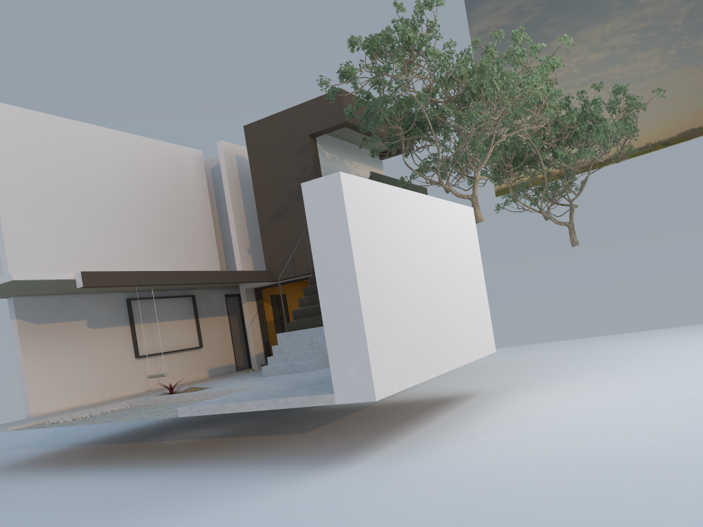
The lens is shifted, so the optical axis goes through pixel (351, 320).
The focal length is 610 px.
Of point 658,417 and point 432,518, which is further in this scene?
point 658,417

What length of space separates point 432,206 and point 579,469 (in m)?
4.36

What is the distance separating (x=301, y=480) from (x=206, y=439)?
4055mm

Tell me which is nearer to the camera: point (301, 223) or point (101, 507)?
point (101, 507)

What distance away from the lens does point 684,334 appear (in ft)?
46.0

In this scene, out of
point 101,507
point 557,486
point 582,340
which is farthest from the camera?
point 582,340

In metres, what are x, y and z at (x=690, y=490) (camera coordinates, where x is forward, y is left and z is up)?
(4.05, -2.27, -1.13)

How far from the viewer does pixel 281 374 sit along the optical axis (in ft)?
35.3

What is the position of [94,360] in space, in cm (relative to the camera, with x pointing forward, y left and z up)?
(1212, 514, -80)

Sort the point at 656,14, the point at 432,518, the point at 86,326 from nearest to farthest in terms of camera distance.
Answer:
the point at 432,518 < the point at 86,326 < the point at 656,14

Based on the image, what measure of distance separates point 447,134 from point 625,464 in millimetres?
9480

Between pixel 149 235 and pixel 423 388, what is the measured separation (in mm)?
7115

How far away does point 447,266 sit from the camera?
27.6ft

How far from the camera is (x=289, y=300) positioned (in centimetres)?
1670

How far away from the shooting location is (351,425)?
28.7ft

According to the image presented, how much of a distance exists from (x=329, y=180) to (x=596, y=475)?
3709 mm

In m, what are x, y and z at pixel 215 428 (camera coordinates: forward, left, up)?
(10.70, 2.39, -1.90)

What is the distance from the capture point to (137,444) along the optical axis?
1021 centimetres

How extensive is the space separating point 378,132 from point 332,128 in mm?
1486

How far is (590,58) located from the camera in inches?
831

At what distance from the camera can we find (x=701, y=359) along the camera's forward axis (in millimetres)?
9810

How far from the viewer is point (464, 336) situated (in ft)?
28.2

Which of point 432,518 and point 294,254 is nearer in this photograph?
point 432,518
